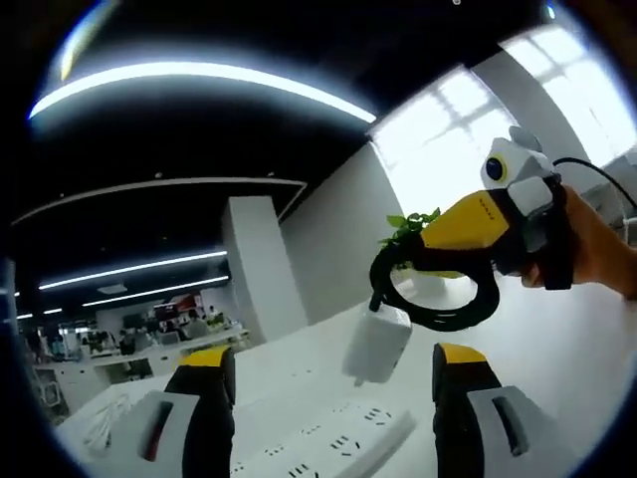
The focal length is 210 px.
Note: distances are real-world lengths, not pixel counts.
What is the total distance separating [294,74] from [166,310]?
4989 millimetres

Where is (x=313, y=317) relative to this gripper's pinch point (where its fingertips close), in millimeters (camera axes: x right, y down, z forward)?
(-281, 1147, 3613)

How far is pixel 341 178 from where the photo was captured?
287.1 centimetres

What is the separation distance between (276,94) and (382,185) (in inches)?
64.20

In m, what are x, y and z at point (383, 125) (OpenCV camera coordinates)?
(0.725, -1.651, 2.347)

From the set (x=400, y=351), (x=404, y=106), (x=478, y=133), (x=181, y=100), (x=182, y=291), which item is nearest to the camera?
(x=400, y=351)

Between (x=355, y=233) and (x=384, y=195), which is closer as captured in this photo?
(x=384, y=195)

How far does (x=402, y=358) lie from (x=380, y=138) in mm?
2763

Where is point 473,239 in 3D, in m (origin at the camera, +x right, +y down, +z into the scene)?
(0.076, -0.007, 0.092)

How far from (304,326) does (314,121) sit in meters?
2.661

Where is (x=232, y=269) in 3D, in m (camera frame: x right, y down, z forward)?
(-1.425, 0.260, 2.895)

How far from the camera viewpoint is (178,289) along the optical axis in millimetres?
4345

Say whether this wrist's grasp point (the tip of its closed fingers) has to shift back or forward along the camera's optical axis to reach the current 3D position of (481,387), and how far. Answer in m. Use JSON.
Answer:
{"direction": "back", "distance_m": 0.069}

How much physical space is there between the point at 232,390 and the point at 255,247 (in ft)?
9.280

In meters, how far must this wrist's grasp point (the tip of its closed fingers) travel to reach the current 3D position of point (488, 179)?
0.204

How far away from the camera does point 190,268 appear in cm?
456.9

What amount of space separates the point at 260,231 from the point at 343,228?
1.183 meters

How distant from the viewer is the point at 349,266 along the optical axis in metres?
2.976

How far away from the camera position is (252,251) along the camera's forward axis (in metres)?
2.702

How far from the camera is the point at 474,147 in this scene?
1.618m

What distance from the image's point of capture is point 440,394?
0.220 ft

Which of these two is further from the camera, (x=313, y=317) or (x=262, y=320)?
(x=313, y=317)

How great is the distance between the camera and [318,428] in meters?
0.147

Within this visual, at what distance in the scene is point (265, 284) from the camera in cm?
266.3

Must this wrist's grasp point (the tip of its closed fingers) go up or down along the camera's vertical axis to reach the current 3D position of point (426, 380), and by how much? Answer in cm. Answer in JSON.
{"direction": "down", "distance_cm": 11.4}

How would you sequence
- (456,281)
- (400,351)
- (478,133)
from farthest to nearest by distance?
(478,133), (456,281), (400,351)

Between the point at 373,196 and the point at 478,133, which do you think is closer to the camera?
the point at 478,133
